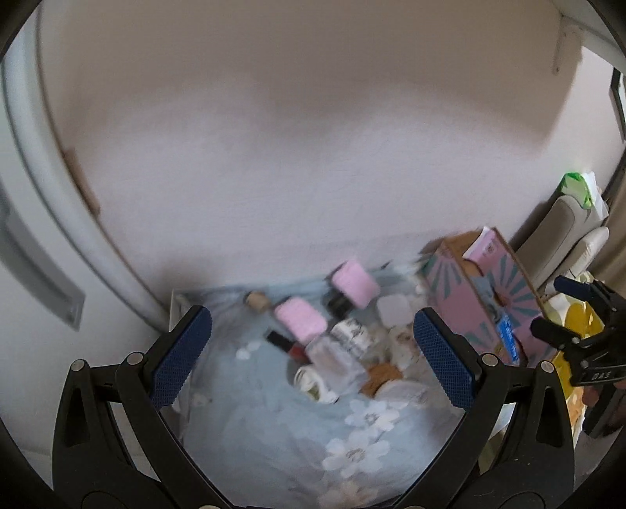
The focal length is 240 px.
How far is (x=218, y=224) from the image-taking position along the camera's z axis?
27.7 cm

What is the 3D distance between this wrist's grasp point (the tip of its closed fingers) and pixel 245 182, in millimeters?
168

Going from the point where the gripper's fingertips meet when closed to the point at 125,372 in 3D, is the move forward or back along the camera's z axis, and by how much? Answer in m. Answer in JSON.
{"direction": "back", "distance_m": 0.078}

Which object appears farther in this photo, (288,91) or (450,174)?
(450,174)

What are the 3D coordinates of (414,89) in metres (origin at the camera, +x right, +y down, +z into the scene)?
(0.104, -0.162, 0.190)

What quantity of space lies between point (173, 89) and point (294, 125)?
4.69 inches

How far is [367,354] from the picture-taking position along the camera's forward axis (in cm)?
36.1

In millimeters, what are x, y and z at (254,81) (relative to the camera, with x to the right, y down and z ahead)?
(-49, -140, 164)

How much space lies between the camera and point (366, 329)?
0.377 m

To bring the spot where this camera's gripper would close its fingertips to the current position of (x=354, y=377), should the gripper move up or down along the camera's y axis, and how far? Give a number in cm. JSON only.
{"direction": "down", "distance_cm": 15.2}

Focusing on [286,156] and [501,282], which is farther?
[501,282]

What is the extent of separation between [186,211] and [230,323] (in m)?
0.210

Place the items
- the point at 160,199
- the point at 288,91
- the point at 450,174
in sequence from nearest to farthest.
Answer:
the point at 288,91 < the point at 160,199 < the point at 450,174

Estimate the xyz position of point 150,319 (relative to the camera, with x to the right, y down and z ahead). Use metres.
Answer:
(-0.284, 0.126, 0.337)

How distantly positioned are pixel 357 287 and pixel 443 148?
250 millimetres

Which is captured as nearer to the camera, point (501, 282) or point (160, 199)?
point (160, 199)

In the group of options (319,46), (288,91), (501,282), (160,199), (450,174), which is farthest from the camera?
(501,282)

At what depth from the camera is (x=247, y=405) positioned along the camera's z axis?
0.314m

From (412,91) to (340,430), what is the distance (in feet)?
1.533

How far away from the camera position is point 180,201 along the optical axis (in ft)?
0.780

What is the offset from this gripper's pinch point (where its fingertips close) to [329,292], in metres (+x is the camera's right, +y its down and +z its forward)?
(0.029, 0.044, 0.285)

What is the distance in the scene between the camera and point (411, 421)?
30.5 centimetres

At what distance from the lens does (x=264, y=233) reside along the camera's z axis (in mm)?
307

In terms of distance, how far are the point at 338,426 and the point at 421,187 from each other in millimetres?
384

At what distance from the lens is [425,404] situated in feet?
1.065

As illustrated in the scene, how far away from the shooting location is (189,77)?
0.144m

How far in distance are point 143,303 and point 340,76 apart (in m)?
0.409
